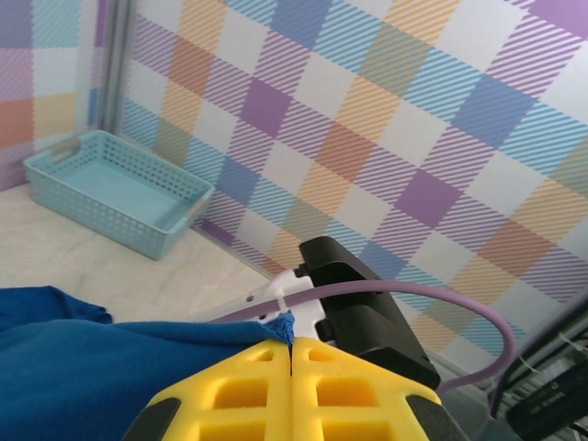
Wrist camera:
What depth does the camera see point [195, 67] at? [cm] 71.5
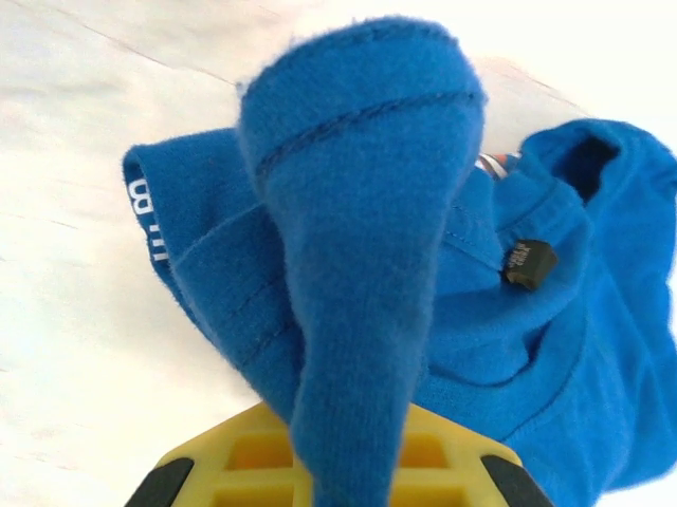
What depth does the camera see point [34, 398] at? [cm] 18.2
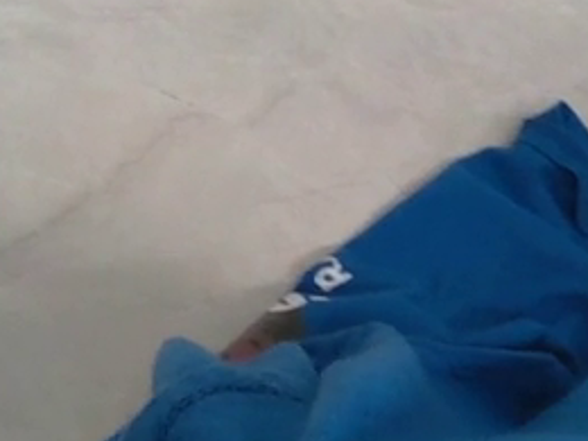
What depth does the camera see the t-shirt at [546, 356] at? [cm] 42.0
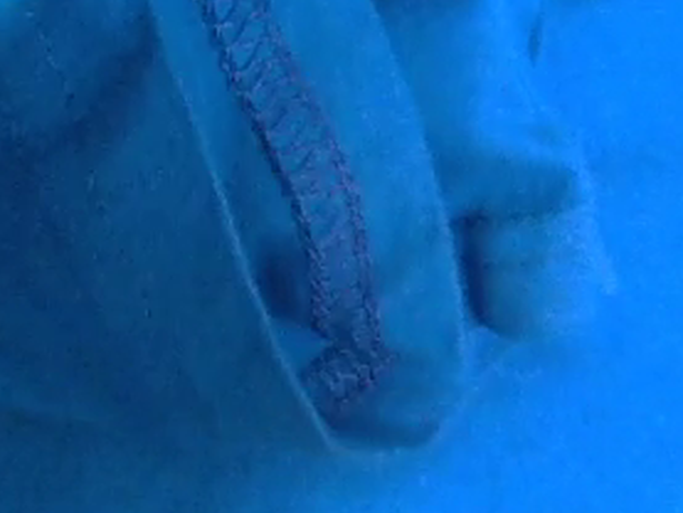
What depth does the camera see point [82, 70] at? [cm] 11.5
